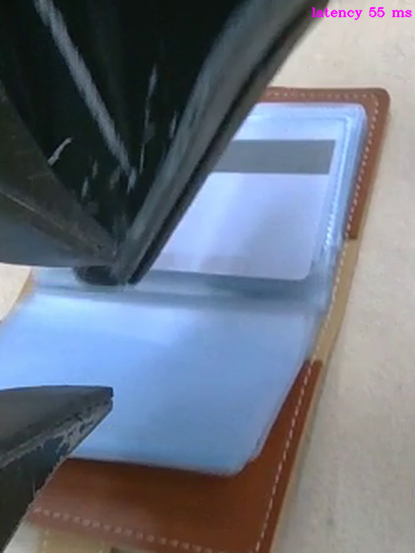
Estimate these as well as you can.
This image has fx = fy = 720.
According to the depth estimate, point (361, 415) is 182 millimetres from the camera.
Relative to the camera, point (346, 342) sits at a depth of 195 millimetres.
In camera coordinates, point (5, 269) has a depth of 246 millimetres.
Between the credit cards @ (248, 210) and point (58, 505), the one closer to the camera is point (58, 505).
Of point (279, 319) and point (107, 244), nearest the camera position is point (107, 244).
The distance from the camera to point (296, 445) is 179 millimetres.
